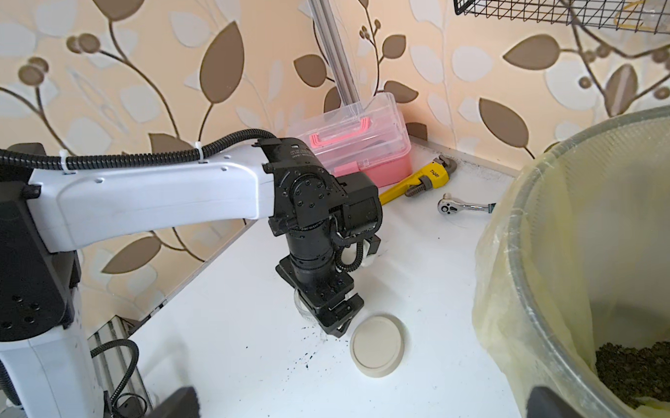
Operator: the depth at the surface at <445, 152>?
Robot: 72.2 cm
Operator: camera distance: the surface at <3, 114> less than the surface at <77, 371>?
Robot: no
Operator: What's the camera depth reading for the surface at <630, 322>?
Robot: 36.8 cm
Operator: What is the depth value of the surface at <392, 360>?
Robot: 46.0 cm
